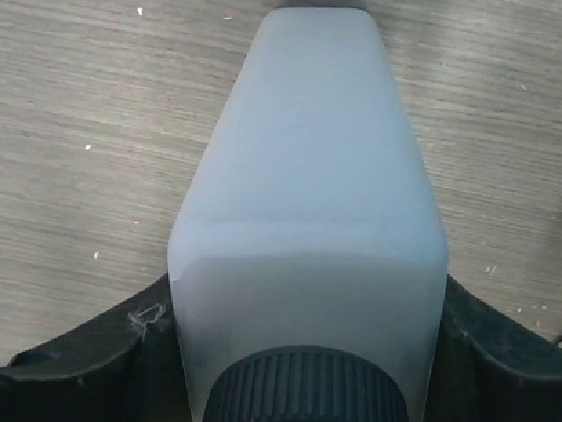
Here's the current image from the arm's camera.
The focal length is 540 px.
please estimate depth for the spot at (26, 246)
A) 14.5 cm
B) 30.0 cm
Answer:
B)
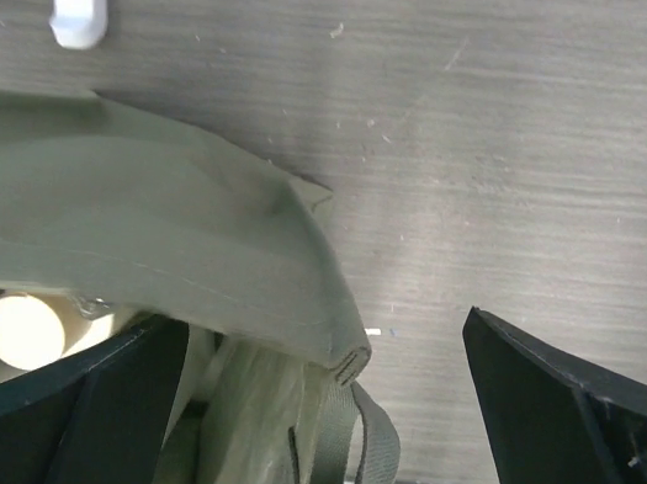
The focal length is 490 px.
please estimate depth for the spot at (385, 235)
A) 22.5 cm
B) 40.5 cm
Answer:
B)
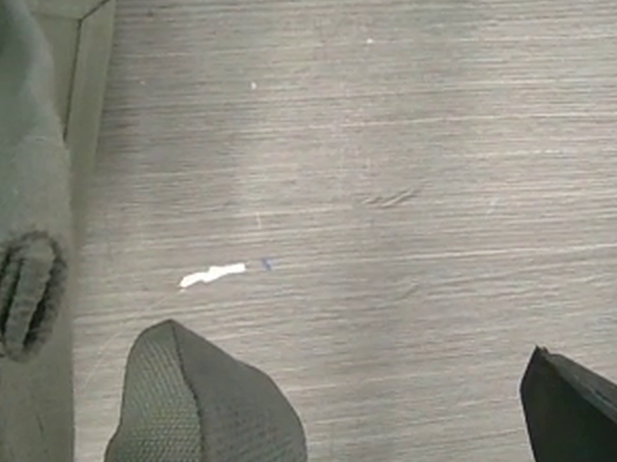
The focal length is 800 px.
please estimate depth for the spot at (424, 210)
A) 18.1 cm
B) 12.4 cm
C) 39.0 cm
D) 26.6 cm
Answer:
C)
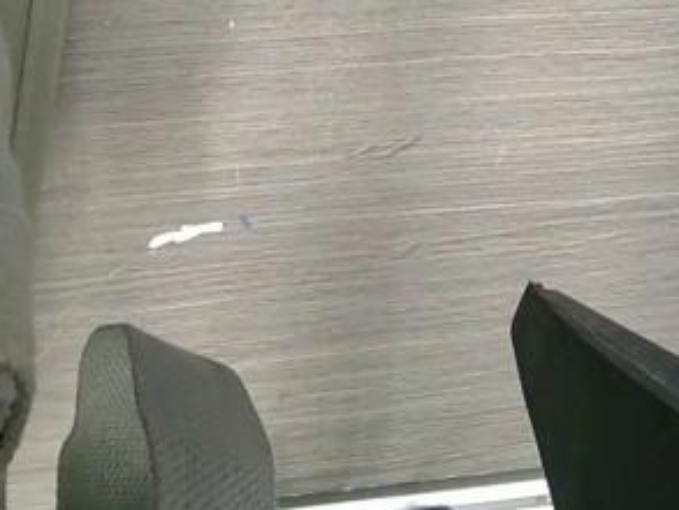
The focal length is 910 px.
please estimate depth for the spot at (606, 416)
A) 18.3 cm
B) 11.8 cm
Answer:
B)
